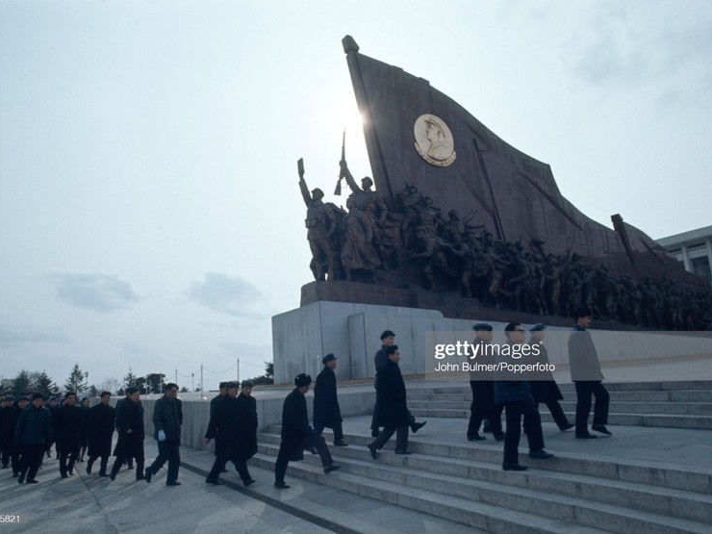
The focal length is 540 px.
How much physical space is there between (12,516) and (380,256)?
1028cm

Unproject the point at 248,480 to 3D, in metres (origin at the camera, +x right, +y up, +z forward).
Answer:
(-1.16, -2.31, 5.80)

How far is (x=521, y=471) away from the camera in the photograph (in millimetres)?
4112

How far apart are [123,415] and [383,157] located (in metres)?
11.0

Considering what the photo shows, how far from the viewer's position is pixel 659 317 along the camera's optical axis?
73.1 ft

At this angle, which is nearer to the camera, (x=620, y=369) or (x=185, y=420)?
(x=185, y=420)

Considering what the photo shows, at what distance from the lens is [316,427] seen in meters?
5.79

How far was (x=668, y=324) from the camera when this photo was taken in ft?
75.0

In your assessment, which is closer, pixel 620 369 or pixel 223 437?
pixel 223 437

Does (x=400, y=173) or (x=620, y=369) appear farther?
(x=400, y=173)

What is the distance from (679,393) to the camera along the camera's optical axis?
572cm

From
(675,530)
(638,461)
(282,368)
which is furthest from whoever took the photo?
(282,368)

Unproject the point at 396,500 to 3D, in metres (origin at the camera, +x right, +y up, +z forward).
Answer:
(0.34, -1.96, 4.51)

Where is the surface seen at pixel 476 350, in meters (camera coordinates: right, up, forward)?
(1.23, -0.85, 5.48)

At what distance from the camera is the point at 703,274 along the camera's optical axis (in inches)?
1963

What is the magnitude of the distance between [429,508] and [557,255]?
17565 millimetres

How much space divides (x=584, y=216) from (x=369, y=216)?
13527 millimetres

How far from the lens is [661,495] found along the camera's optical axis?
3181 millimetres

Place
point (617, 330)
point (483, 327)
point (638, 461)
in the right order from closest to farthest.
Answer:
point (638, 461), point (483, 327), point (617, 330)

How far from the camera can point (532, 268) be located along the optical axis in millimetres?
17584

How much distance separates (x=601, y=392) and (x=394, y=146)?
12522 millimetres

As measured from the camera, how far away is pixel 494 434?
529cm

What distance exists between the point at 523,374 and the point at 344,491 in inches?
82.9
